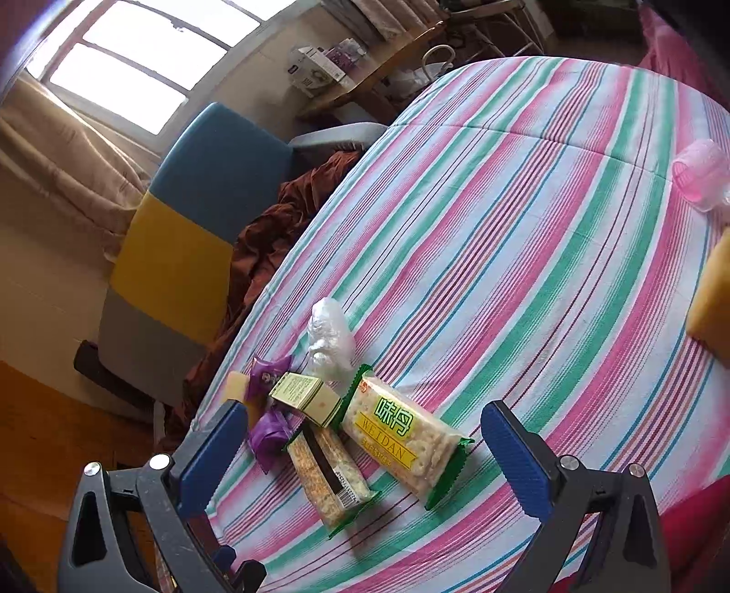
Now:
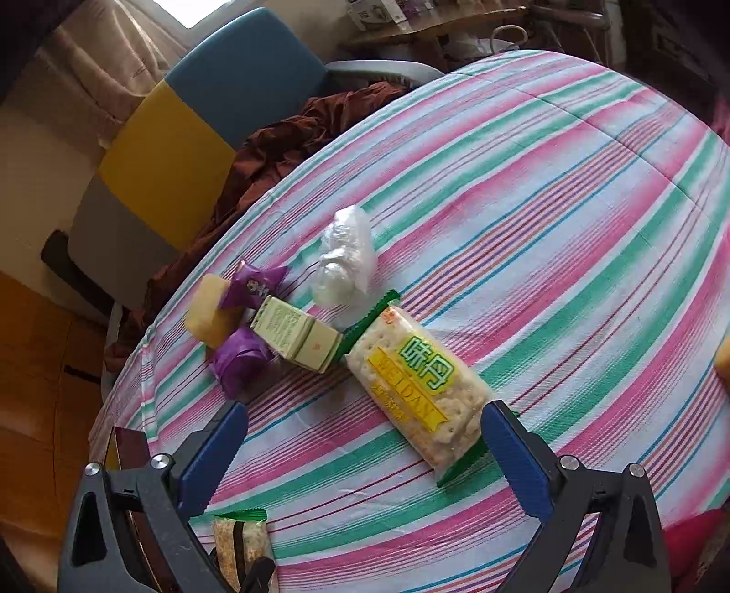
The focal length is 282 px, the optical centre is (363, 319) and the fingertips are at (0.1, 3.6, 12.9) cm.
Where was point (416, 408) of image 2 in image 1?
[394, 452]
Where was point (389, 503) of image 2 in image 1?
[396, 529]
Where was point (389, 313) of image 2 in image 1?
[363, 383]
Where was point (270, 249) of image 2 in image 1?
[276, 342]
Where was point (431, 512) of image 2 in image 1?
[429, 531]
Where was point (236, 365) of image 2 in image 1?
[266, 444]
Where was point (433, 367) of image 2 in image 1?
[398, 419]
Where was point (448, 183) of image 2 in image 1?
[399, 249]
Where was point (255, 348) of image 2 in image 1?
[280, 429]
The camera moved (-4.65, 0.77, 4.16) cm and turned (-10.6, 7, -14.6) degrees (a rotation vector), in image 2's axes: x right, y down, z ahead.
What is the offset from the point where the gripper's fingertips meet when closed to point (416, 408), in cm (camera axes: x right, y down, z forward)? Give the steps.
Match in image 1: (394, 452)
Lens distortion: small
Corrected for the turn = (394, 452) rotated by (10.6, -7, 14.6) degrees = (333, 392)
Disparity in x = 333 - 416 = -83 px
Pixels from centre = 333 - 363 = -30 px
Depth = (focal length × move right - pixels from centre × move ahead) / disparity = (282 × (-4.65) - (-30) × 4.16) / (-83) = (-1311.3 - (-124.8)) / (-83) = -1186.5 / (-83) = 14.3 cm
Right of the camera ≈ 2.8 cm
Down from the camera ≈ 4.7 cm
Offset = (right, down, depth) - fingertips = (2.8, 4.7, 14.3) - (0.1, 3.6, 12.9) = (2.7, 1.1, 1.4) cm
Would closing now pinch that exact spot? maybe
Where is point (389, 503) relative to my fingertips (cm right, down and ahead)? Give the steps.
Match in image 1: (396, 529)
Lens distortion: too large to triangulate
Depth by eye ≈ 13.9 cm
Right of the camera ≈ 1.5 cm
Down from the camera ≈ 10.8 cm
Offset = (right, down, depth) - fingertips = (1.5, 10.8, 13.9) - (0.1, 3.6, 12.9) = (1.4, 7.2, 1.0) cm
Would closing now pinch that exact spot? no
